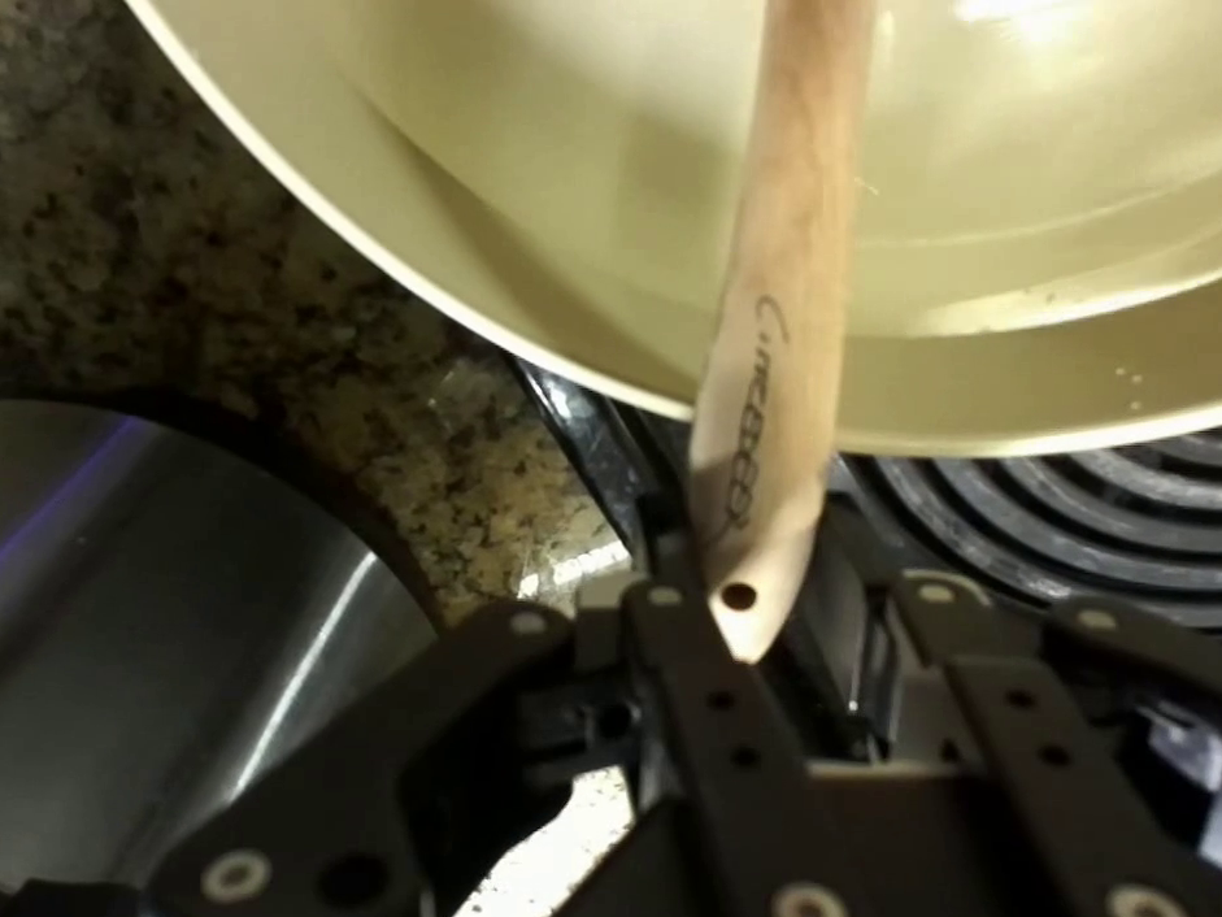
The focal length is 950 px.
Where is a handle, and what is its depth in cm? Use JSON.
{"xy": [766, 400], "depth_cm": 14.6}
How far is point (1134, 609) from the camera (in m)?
0.122
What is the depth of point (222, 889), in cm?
7.9
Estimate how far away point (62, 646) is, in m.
0.212
